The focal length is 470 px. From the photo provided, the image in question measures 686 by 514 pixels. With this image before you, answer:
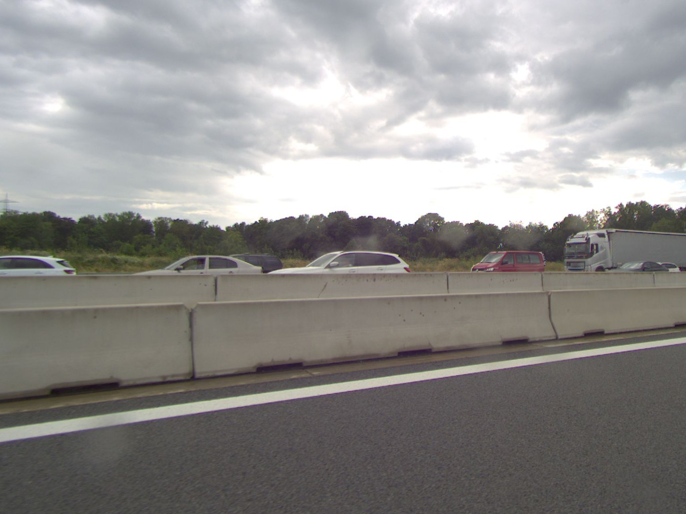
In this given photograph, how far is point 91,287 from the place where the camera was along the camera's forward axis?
9.17 meters

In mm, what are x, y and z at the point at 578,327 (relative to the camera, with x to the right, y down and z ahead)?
(4342, 1244, 8412)

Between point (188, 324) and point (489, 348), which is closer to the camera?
point (188, 324)

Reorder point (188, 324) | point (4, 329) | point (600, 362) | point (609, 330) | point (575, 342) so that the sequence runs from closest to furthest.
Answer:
point (4, 329), point (188, 324), point (600, 362), point (575, 342), point (609, 330)

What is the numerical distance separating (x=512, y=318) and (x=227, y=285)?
19.1 feet

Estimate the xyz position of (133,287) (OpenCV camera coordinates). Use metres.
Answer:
(-3.98, 0.55, 9.46)

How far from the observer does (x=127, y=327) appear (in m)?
5.40

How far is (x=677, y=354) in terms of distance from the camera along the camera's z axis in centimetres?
656

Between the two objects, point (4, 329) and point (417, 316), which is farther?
point (417, 316)

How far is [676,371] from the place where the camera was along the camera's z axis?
5.67m

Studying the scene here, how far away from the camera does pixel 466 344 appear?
23.8 feet

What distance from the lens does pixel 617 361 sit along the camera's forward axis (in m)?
6.23

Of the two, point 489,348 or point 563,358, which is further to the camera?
point 489,348

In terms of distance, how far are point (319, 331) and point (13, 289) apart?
19.1 ft

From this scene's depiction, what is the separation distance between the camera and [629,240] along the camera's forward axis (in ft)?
124

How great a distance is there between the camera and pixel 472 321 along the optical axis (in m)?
7.46

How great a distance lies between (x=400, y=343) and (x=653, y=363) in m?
3.41

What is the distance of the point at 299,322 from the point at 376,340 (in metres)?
1.15

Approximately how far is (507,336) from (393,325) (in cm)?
218

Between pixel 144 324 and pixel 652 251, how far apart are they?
44.4 metres

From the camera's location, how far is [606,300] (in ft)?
29.5

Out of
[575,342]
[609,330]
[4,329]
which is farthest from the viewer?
[609,330]

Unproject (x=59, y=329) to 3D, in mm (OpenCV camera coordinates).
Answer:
(-2858, 710, 5095)
